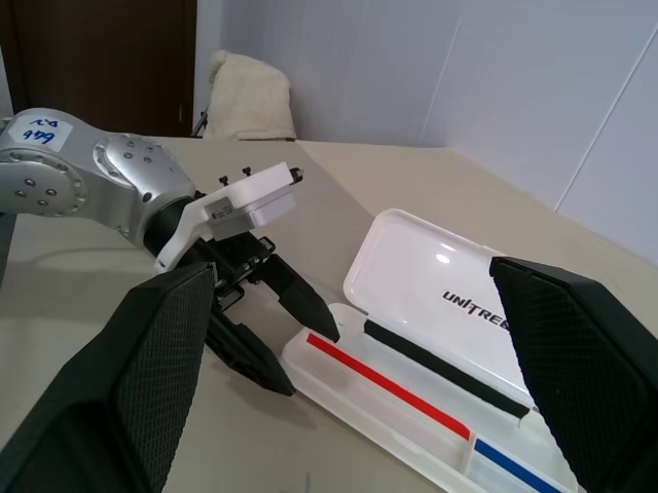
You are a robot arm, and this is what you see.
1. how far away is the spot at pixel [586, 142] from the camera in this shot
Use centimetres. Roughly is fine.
73
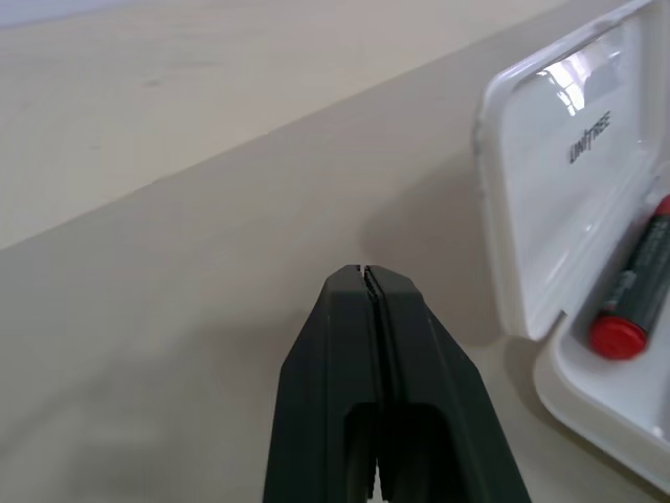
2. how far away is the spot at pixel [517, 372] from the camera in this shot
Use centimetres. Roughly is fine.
15
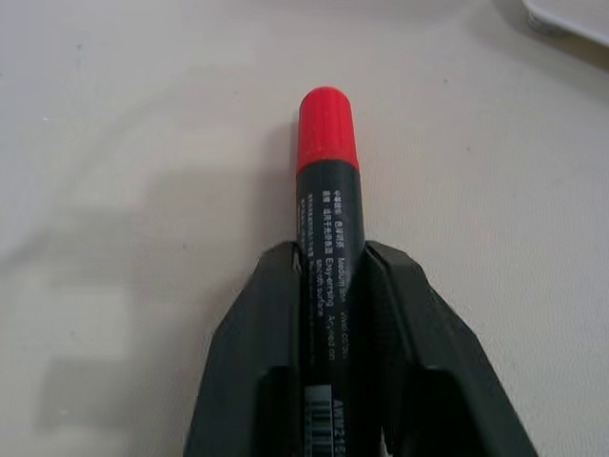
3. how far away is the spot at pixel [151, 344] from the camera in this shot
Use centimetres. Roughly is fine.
9
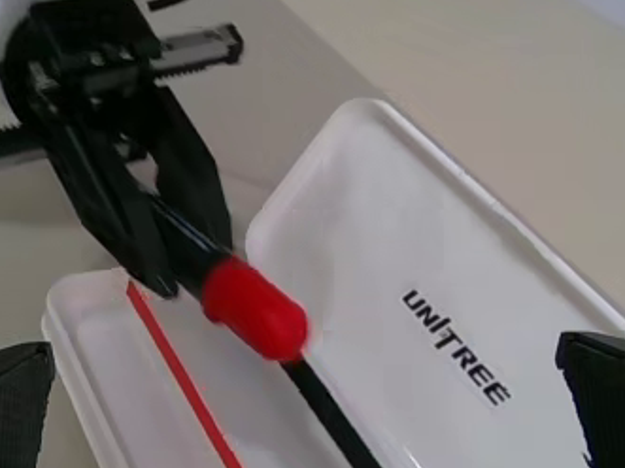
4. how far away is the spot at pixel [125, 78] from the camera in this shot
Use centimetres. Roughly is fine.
25
